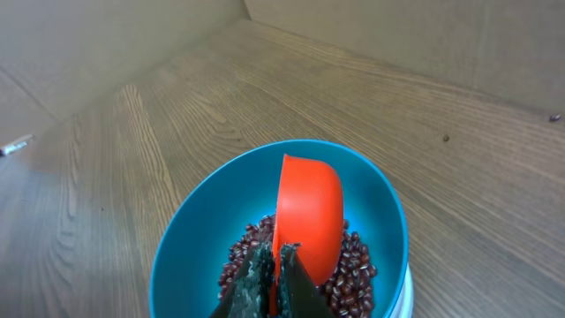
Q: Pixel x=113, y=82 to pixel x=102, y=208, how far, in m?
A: approx. 0.519 m
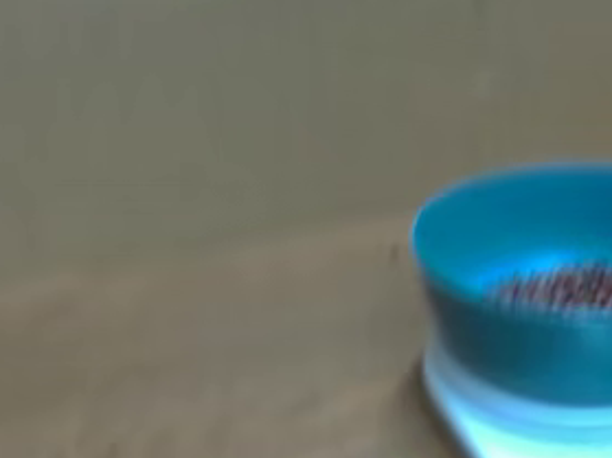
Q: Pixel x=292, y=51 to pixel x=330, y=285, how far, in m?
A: approx. 0.195 m
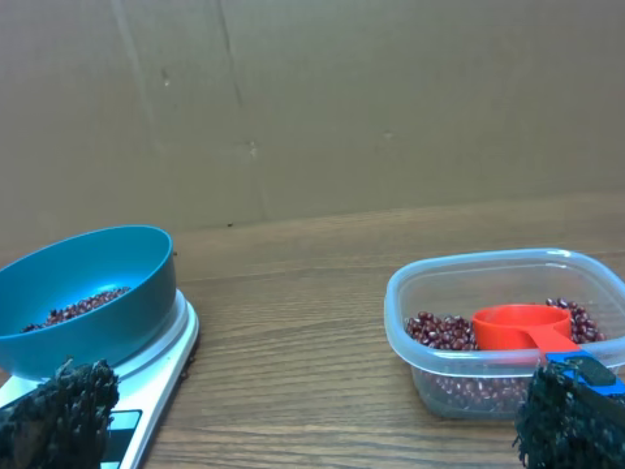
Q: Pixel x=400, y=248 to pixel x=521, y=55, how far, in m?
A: approx. 0.279 m
